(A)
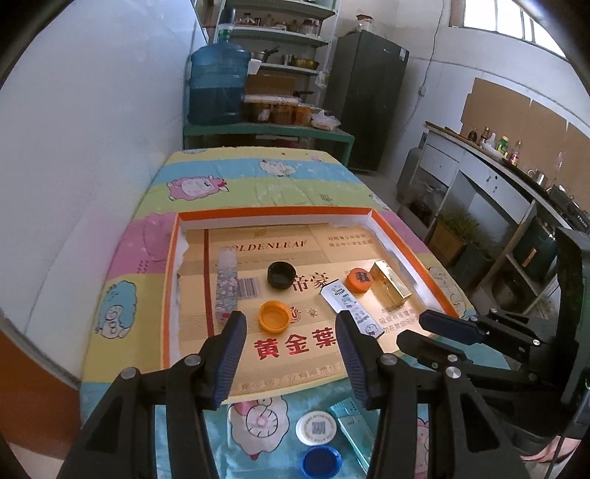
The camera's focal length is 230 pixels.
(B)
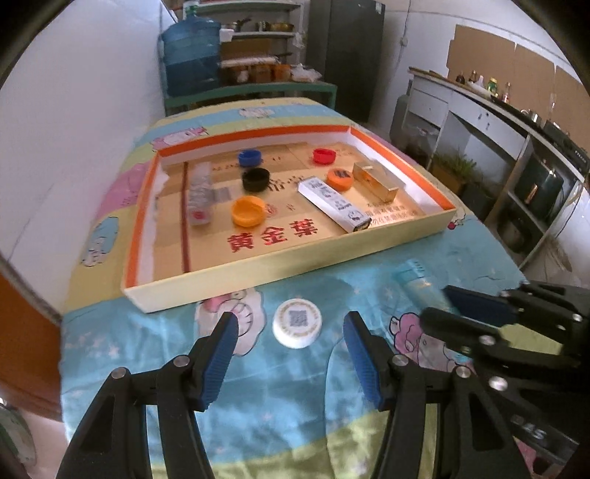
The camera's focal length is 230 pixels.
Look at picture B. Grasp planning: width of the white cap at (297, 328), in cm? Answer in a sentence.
The real width of the white cap at (297, 328) is roughly 2.9 cm.
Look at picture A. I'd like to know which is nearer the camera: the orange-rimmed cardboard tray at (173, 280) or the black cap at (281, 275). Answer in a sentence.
Of the orange-rimmed cardboard tray at (173, 280) and the black cap at (281, 275), the one in front from the camera's view is the orange-rimmed cardboard tray.
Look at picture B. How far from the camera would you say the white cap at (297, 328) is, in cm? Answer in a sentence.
The white cap at (297, 328) sits 12.9 cm from the camera.
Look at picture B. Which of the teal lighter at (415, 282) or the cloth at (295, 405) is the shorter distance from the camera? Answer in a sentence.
Weighing the teal lighter at (415, 282) against the cloth at (295, 405) for camera distance, the nearer is the cloth.
